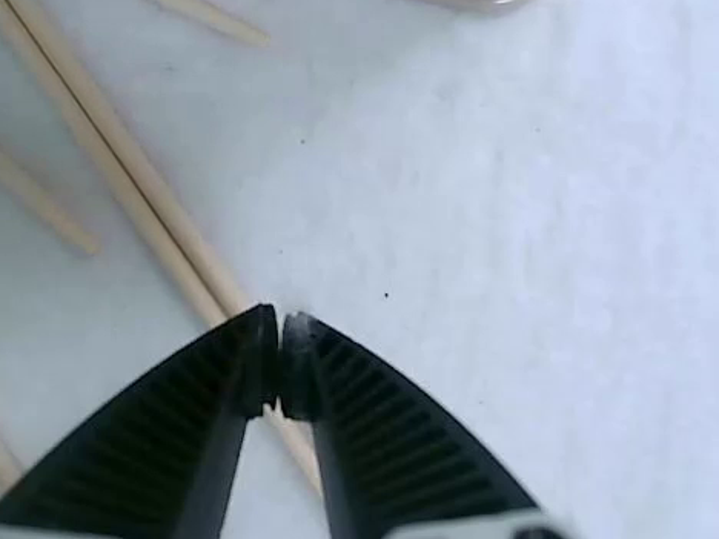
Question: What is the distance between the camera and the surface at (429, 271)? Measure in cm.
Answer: 17.8 centimetres

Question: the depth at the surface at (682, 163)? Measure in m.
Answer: 0.182 metres

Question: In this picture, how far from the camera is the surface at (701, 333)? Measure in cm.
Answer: 18.4 centimetres

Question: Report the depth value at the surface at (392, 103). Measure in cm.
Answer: 17.6 centimetres

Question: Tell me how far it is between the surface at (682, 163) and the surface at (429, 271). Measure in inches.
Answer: 2.7 inches

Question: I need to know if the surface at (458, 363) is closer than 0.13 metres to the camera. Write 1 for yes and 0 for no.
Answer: 0

